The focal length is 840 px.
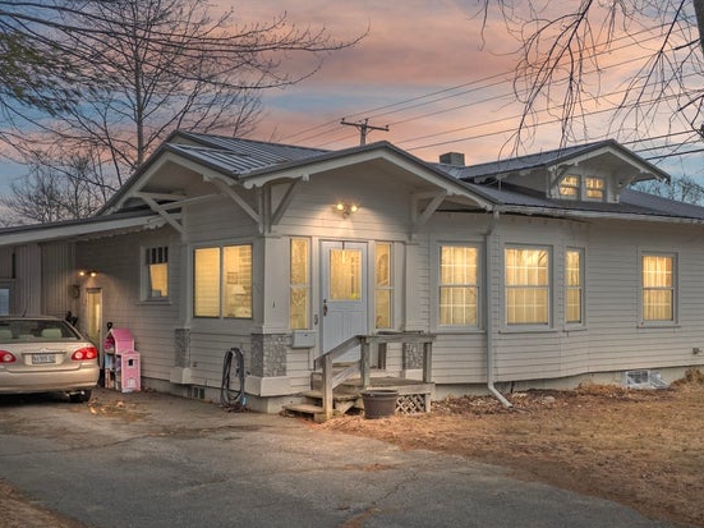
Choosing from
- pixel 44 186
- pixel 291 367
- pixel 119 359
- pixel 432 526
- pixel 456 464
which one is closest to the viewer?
pixel 432 526

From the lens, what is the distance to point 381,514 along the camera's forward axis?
22.0 ft

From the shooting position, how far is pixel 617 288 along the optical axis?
52.9 feet

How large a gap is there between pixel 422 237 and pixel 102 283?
6.98 meters

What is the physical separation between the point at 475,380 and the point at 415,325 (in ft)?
4.93

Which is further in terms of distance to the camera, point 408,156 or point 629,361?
point 629,361

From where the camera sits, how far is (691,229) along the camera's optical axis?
17.4 metres

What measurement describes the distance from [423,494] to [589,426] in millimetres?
4773

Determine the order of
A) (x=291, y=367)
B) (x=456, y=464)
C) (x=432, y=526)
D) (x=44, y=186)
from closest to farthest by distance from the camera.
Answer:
(x=432, y=526), (x=456, y=464), (x=291, y=367), (x=44, y=186)

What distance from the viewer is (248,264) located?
12598 millimetres

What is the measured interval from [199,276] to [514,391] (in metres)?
5.74

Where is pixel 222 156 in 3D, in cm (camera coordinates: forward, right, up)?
(1286, -194, 162)

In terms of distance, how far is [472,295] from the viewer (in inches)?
553

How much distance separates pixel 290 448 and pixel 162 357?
566 centimetres

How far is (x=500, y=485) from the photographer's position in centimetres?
777

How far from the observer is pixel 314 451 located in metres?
9.37

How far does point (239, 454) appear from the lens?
362 inches

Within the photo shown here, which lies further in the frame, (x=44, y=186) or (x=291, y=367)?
(x=44, y=186)

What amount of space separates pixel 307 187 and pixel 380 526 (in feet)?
22.3

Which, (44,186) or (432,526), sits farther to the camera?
(44,186)

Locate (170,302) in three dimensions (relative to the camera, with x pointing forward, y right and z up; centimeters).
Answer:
(1448, -309, -66)

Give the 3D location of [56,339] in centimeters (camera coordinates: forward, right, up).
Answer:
(1273, -440, -114)

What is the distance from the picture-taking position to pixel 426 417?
1185cm
